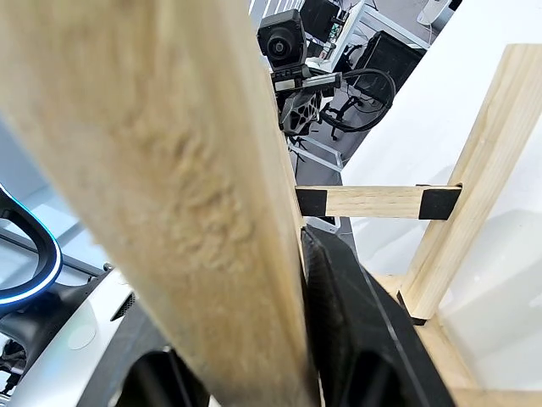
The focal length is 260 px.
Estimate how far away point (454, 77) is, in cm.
39.9
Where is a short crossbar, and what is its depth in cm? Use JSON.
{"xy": [373, 203], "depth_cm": 22.7}
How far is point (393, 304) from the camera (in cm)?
6.2
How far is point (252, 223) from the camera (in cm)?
5.5
